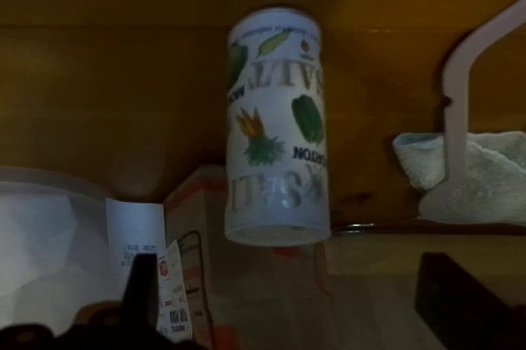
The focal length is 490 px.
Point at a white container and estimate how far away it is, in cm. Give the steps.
Position in the image: (276, 156)
Opposite edges: (228, 127), (325, 127)
Size in pixels = 325 − 228 = 97 px
Actual size ≈ 3.8 cm
Depth = focal length × actual size ÷ size in pixels = 490 × 3.8 ÷ 97 = 19.2 cm
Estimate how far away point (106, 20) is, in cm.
21.0
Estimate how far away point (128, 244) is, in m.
0.413
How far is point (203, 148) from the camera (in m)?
0.323
